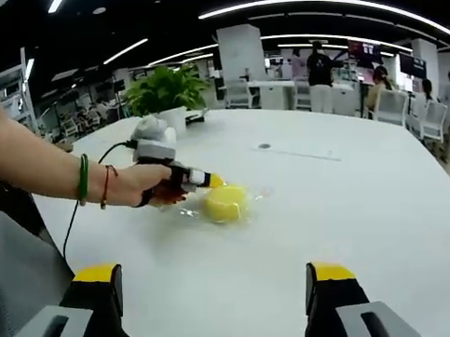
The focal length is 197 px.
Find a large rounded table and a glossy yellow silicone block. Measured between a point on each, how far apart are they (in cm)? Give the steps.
Large rounded table: pixel (361, 221), depth ≈ 27.3 cm
Glossy yellow silicone block: pixel (225, 203), depth ≈ 33.7 cm
Gap in the image plane ≈ 24.6 cm
Depth gap = 33.7 - 27.3 = 6.4 cm
Distance = sqrt(gap in the image plane^2 + depth gap^2) = sqrt(24.6^2 + 6.4^2) = 25.4 cm
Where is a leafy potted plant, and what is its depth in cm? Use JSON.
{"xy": [166, 95], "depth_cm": 73.4}
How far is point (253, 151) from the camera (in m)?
0.597
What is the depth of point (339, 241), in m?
0.254
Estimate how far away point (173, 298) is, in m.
0.225
